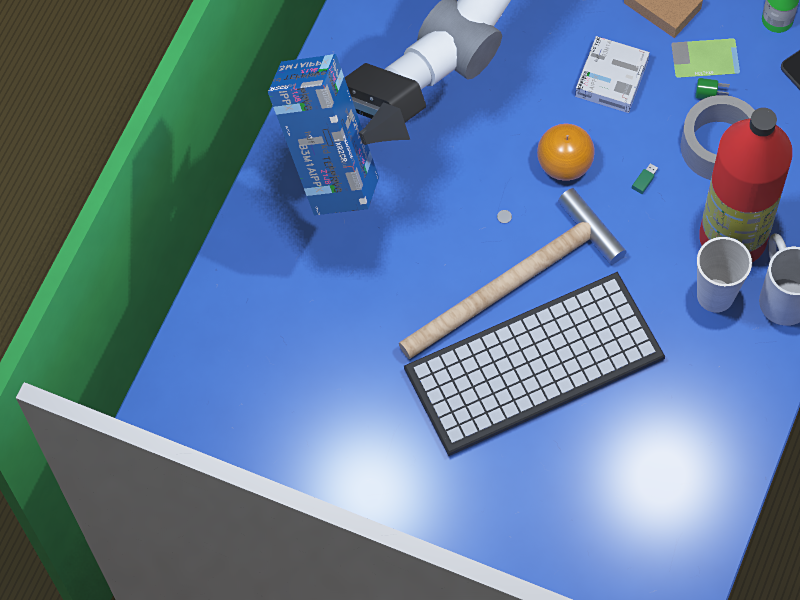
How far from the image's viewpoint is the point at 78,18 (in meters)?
3.88

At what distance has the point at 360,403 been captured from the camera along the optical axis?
108.64 inches

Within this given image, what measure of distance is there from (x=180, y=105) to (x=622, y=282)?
24.51 inches

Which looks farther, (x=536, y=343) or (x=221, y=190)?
(x=221, y=190)

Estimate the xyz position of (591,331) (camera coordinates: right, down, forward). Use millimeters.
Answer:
(241, 40, 2773)

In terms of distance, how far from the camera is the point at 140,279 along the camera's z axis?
299.7cm

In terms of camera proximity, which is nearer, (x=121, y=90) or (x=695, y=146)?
(x=695, y=146)

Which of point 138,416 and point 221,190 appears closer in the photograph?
point 138,416

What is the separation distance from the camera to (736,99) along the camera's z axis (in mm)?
2869

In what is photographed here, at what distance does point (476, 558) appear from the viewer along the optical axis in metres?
2.67

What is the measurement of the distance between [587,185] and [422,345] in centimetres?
31.8

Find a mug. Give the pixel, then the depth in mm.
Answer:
(781, 284), 2808 mm

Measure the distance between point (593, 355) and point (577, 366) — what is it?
0.03m

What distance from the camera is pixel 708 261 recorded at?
9.078ft

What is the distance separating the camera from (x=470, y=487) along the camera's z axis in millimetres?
2710

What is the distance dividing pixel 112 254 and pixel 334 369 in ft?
1.08

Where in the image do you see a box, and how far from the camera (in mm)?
[324, 134], 2616 mm

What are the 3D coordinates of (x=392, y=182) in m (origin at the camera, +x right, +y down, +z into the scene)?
(-0.010, -0.154, 2.886)

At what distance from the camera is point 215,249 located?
112.28 inches
